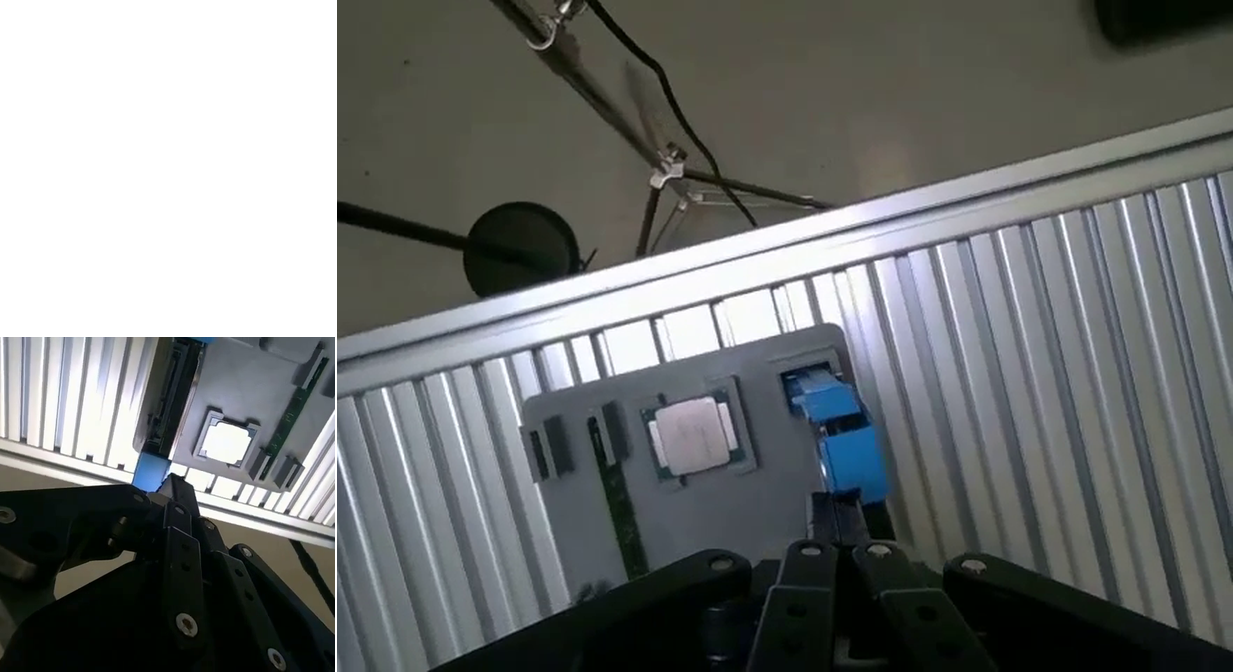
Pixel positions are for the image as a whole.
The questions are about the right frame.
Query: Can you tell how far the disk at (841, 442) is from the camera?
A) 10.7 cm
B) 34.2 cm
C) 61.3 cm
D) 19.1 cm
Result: D)
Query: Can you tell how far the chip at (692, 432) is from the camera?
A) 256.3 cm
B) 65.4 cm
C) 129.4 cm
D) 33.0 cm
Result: D)
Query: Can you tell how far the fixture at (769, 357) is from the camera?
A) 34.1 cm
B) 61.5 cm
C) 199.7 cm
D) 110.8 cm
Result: A)
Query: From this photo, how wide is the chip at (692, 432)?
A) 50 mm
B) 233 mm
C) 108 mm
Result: A)
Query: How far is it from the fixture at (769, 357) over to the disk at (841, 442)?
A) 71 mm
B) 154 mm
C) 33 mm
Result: B)
